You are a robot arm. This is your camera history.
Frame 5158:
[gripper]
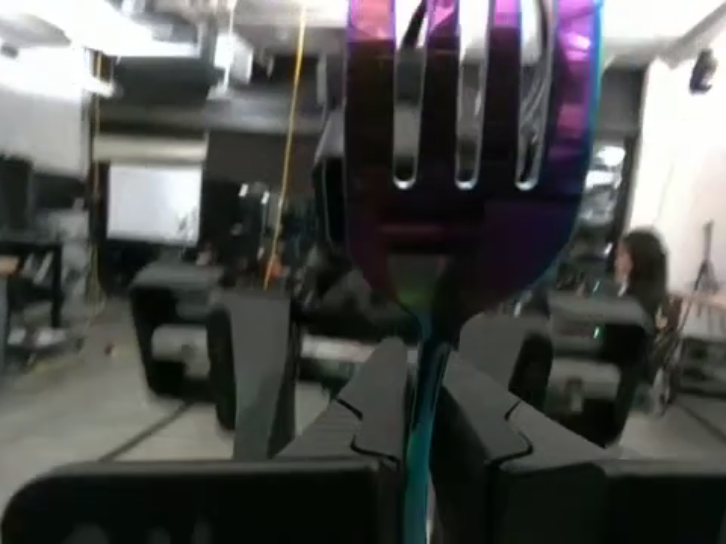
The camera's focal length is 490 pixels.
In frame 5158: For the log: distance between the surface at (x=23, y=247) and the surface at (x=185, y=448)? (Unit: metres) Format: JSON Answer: {"estimate_m": 2.07}
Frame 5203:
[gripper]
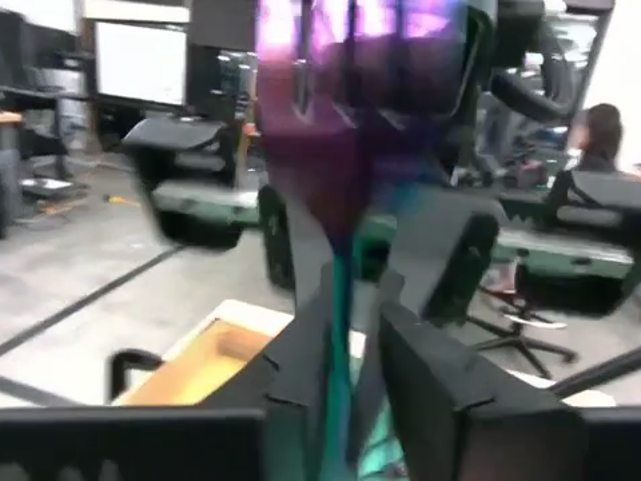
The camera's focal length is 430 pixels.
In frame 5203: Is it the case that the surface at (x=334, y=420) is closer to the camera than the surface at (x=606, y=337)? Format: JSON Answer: {"estimate": true}
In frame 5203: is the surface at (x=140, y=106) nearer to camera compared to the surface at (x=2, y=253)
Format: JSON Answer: {"estimate": false}
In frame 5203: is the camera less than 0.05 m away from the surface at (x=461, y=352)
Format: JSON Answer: {"estimate": false}
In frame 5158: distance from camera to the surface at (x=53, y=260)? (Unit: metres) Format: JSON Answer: {"estimate_m": 4.29}
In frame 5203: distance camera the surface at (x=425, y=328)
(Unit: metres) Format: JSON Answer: {"estimate_m": 0.09}
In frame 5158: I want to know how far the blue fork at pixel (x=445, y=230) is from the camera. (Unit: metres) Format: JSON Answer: {"estimate_m": 0.08}
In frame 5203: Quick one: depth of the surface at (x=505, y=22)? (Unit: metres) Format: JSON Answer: {"estimate_m": 0.13}
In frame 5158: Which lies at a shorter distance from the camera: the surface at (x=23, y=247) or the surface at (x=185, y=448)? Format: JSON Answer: {"estimate": "surface at (x=185, y=448)"}
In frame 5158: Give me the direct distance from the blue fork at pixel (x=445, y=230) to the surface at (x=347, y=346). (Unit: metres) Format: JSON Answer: {"estimate_m": 0.11}
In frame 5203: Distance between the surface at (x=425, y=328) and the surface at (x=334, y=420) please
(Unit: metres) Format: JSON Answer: {"estimate_m": 0.04}
